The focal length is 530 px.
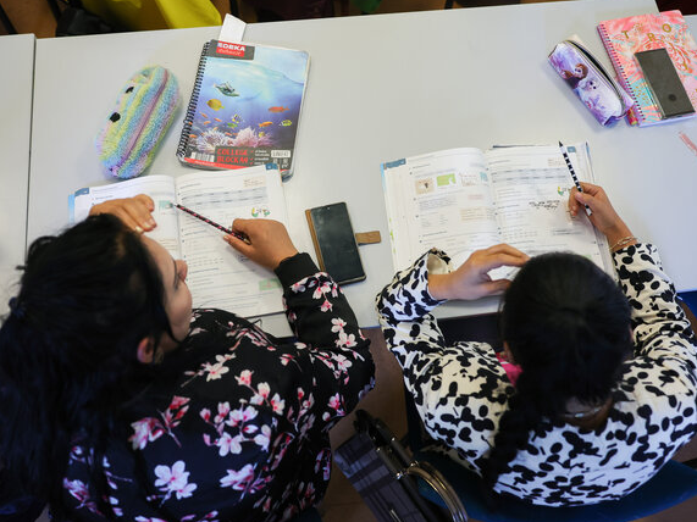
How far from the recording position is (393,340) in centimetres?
101

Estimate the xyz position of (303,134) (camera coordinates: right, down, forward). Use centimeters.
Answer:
(-10, -28, 118)

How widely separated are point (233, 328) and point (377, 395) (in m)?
0.87

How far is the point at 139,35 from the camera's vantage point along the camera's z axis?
1257 millimetres

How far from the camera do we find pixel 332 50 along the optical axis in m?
1.25

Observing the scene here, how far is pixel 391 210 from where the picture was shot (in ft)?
3.68

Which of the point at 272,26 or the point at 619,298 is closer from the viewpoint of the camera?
the point at 619,298

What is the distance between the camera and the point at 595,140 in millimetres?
1177

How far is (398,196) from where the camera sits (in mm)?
1126

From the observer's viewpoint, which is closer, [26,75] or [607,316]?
[607,316]

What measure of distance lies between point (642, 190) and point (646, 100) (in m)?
0.22

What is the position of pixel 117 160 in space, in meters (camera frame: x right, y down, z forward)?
(-0.47, -0.21, 1.09)

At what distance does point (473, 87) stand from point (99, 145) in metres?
0.83

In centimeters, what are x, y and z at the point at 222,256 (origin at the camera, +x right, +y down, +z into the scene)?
(-25, -1, 108)

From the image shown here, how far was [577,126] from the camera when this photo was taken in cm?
119

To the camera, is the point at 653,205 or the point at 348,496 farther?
the point at 348,496

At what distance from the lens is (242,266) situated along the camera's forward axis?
1071mm

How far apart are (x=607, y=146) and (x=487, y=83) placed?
1.01ft

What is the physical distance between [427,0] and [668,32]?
1.24 m

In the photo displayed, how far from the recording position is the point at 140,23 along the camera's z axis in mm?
1541

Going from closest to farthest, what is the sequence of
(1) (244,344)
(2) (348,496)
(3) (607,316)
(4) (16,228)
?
(3) (607,316)
(1) (244,344)
(4) (16,228)
(2) (348,496)

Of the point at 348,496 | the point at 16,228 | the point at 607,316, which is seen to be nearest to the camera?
the point at 607,316

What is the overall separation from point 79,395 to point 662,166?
1.20 meters
